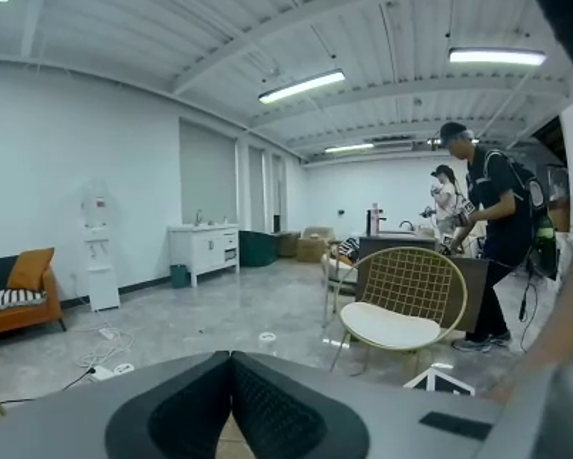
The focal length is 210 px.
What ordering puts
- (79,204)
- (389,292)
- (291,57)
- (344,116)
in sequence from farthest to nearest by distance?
1. (344,116)
2. (291,57)
3. (79,204)
4. (389,292)

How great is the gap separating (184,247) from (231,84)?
245.8 centimetres

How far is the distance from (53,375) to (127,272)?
64.49 inches

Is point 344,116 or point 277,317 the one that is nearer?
point 277,317

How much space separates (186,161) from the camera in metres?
2.947

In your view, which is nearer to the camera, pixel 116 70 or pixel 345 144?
pixel 116 70

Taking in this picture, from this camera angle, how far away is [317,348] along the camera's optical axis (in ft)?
4.589

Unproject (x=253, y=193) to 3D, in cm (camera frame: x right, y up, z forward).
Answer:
(-67.8, 76.7, 446.2)

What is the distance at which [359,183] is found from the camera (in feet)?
17.973

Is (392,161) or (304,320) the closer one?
(304,320)

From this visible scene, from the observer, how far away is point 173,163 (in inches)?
106.44

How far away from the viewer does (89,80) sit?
156.9 centimetres

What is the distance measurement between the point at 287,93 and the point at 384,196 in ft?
12.110

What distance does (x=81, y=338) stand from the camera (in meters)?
1.040

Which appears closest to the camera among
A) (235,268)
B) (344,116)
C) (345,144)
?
(235,268)

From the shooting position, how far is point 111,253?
1647 millimetres

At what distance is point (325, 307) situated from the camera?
72.19 inches

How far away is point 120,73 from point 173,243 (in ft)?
7.554

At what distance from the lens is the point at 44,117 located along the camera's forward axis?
3.925ft

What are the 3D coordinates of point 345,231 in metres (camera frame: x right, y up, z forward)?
(1.528, -0.048, 5.702)

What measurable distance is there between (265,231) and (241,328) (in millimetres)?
3400

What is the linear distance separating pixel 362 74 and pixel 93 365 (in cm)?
429.3

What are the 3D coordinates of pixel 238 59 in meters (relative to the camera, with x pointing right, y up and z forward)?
(-0.469, 2.117, 2.261)
